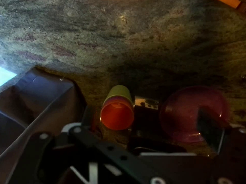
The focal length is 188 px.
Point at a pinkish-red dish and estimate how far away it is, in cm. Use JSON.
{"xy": [183, 110], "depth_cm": 53.9}
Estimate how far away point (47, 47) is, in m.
0.50
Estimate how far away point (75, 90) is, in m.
0.51
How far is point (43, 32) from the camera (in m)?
0.49
